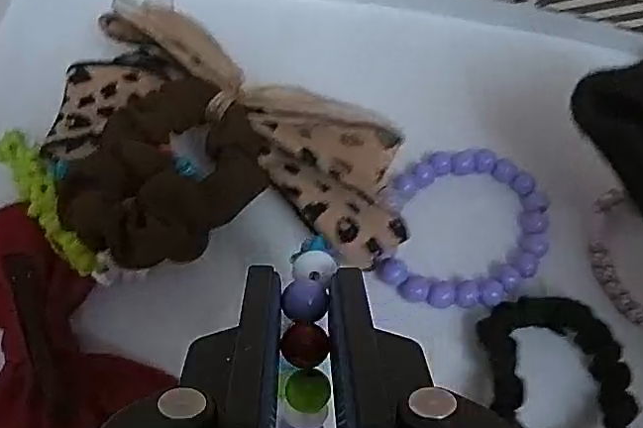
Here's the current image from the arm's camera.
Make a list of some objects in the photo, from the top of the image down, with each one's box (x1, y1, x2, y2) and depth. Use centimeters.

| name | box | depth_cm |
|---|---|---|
| brown scrunchie | [58, 77, 269, 270] | 16.7 |
| purple bead bracelet | [375, 149, 549, 309] | 20.2 |

